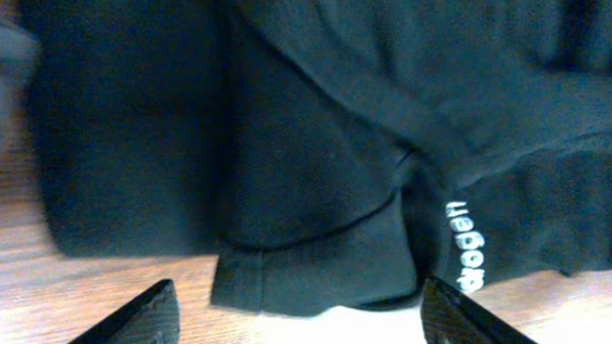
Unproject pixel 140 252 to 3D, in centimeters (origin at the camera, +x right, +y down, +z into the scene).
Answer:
(-5.9, 2.9, 12.5)

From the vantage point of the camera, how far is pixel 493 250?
19.2cm

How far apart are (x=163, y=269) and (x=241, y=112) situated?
0.217 feet

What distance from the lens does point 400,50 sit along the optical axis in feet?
0.548

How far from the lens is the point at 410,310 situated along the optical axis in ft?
0.564

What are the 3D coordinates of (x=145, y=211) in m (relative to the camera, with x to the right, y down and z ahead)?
(-0.057, 0.014, 0.126)

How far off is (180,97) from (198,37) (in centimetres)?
2.2

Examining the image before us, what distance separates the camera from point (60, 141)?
113mm

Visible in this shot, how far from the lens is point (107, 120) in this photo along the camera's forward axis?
0.119 m

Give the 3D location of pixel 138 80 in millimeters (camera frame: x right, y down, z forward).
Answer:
(-58, -32, 121)

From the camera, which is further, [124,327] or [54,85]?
[54,85]

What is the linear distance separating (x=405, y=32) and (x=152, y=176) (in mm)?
129

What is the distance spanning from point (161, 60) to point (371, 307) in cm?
13.2

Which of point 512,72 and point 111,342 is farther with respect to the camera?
point 512,72

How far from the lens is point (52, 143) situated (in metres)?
0.113

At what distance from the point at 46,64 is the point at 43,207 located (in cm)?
4.6

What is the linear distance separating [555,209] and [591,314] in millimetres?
76

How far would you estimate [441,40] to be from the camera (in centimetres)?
17.4

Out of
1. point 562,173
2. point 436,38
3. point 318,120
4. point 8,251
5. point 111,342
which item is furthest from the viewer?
point 562,173

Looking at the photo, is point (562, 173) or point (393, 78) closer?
point (393, 78)

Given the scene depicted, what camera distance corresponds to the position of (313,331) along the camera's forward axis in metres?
0.153

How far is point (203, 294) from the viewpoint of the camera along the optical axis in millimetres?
135

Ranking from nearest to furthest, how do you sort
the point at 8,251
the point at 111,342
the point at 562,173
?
the point at 111,342
the point at 8,251
the point at 562,173
